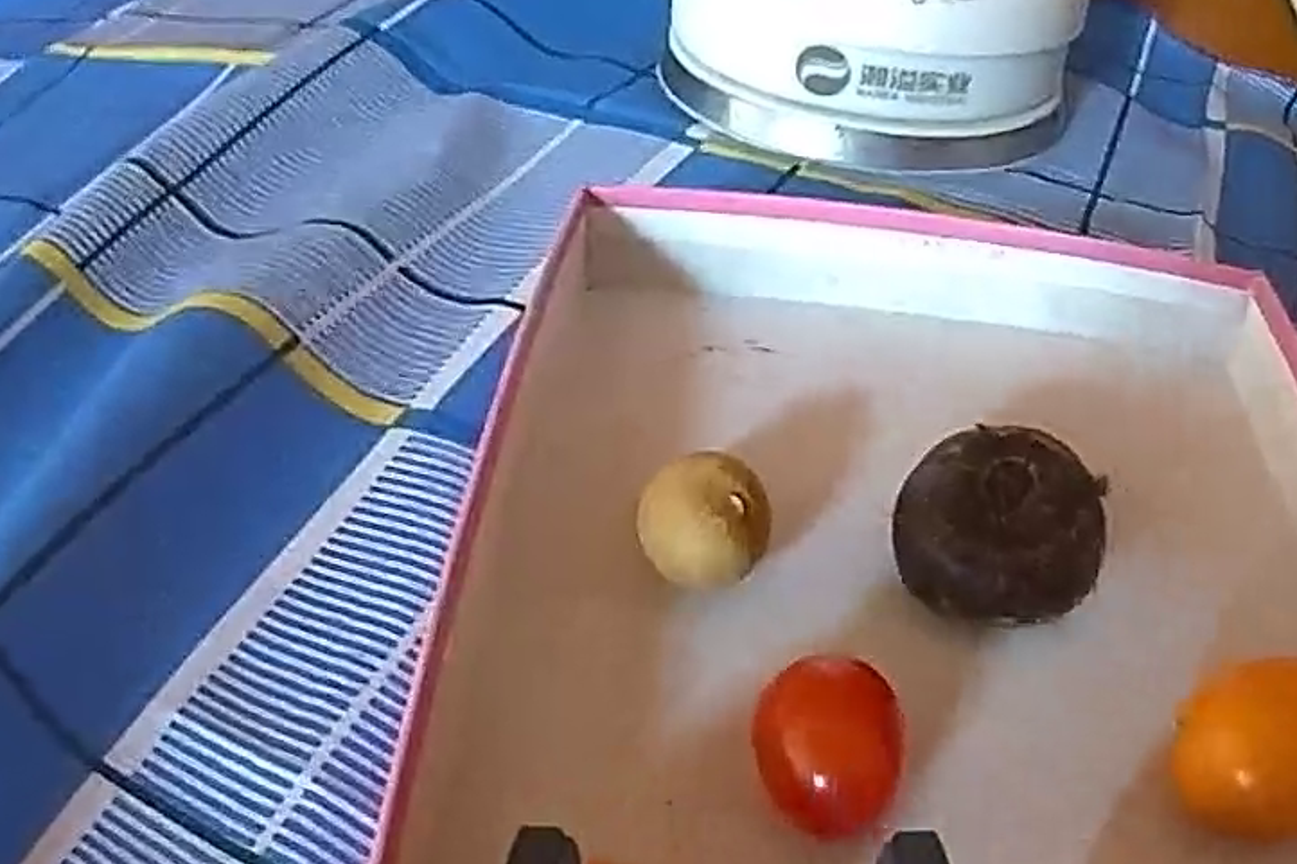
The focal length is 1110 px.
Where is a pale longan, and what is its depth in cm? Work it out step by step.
Position in the image: (701, 520)
Edges: (703, 451), (703, 588)
Size in the image = 588 − 451 = 137 px
True size ≈ 2.6 cm
Depth = focal length × true size ÷ size in the image = 1110 × 2.6 ÷ 137 = 21.1 cm
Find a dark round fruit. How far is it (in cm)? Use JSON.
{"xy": [1001, 520], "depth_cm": 20.9}
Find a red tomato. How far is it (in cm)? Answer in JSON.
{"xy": [827, 767], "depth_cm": 17.6}
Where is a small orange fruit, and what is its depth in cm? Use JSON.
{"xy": [1270, 749], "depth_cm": 17.3}
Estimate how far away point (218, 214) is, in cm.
30.5
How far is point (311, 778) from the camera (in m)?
0.186
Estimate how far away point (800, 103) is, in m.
0.340
